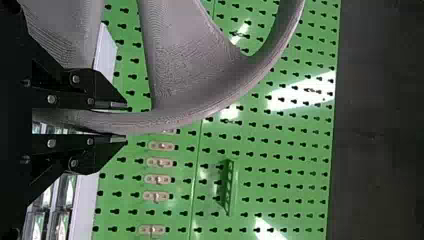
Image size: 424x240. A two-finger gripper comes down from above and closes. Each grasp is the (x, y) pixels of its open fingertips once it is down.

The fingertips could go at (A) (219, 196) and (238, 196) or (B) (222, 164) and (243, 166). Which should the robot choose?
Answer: A

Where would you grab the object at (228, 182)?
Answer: [[219, 184], [240, 187]]

